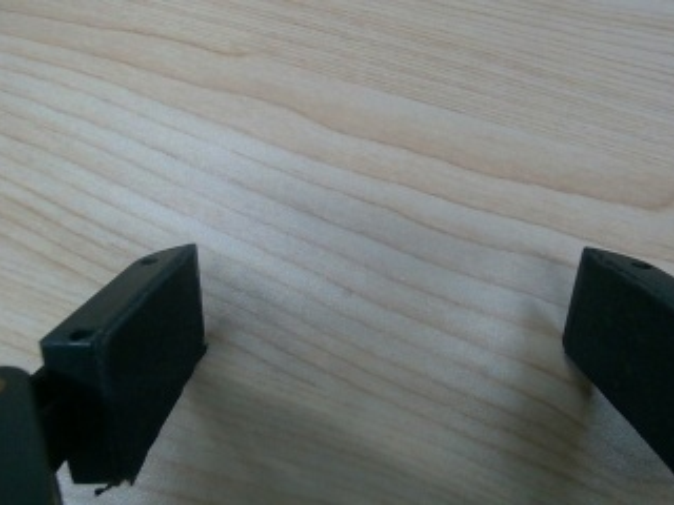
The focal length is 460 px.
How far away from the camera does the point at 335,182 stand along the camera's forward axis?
4.93 inches

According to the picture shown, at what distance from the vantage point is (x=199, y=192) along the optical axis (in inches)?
4.90

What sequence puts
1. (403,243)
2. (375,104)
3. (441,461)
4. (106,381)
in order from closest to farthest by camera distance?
(106,381)
(441,461)
(403,243)
(375,104)

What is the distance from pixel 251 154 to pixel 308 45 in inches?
1.89

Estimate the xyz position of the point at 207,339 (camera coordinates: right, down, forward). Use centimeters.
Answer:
(-3.0, 2.0, 10.6)

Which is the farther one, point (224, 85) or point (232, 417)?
point (224, 85)

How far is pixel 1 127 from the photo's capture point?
0.447 feet

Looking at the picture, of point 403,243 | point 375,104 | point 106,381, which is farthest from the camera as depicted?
point 375,104

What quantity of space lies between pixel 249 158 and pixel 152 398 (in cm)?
7.5

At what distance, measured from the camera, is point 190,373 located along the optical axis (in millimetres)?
96

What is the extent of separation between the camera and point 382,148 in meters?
0.130

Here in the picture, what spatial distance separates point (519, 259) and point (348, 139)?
5.7 centimetres

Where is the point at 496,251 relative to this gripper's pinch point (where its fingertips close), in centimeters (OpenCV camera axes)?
(3.1, -0.7, 0.2)

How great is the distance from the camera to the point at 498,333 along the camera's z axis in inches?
4.15

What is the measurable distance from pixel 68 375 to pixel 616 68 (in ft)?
0.549

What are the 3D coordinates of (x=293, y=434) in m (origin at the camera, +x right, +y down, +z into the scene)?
(-0.009, 0.038, 0.096)

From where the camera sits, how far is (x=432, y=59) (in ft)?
0.481

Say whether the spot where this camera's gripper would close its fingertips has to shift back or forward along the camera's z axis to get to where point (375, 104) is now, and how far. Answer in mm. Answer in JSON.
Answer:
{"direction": "forward", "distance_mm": 26}

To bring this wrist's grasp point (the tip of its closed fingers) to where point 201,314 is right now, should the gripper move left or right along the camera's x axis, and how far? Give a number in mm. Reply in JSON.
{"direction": "left", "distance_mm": 38}

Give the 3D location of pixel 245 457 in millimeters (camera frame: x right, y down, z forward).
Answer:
(-19, 42, 94)

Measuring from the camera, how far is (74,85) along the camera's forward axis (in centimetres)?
14.4

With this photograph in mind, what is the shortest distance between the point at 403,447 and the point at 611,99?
0.391ft

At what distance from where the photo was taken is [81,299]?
0.110 meters

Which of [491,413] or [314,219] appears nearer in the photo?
[491,413]

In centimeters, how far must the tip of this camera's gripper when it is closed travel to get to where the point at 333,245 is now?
1.4

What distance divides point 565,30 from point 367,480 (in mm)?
152

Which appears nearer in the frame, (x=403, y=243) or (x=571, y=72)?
(x=403, y=243)
